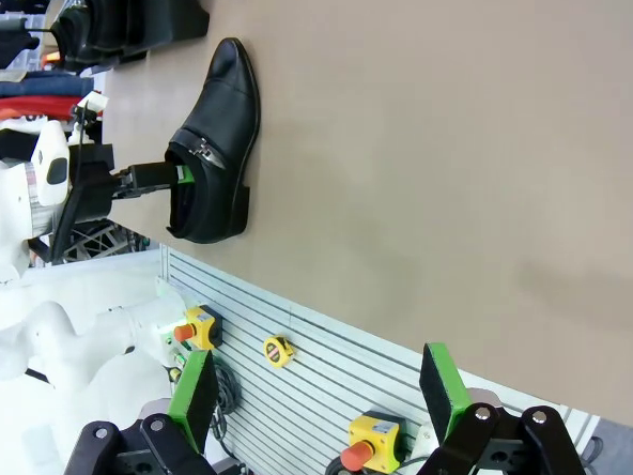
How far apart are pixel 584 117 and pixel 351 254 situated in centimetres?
26.7

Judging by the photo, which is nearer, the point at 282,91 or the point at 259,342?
the point at 282,91

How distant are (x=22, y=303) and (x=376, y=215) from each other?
185.5 cm

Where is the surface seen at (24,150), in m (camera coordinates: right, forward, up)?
(-1.262, 1.312, 0.383)

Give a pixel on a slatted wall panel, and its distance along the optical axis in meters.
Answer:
(312, 354), 0.678 meters

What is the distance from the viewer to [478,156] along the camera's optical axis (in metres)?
0.31

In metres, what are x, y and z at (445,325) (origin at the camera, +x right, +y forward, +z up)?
(0.122, 0.349, -0.083)

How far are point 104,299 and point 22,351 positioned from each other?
1325mm

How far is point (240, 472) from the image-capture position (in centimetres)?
67.7

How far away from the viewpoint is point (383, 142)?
14.51 inches

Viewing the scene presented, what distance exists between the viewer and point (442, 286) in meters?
0.35

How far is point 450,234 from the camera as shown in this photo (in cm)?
33.6

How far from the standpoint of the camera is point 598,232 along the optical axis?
0.810 ft

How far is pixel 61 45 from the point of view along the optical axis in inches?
25.28

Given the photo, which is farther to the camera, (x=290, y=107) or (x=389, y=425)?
(x=389, y=425)

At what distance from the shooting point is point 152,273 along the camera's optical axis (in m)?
2.05

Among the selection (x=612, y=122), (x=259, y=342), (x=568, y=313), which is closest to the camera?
(x=612, y=122)

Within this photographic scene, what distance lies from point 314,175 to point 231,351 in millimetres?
571
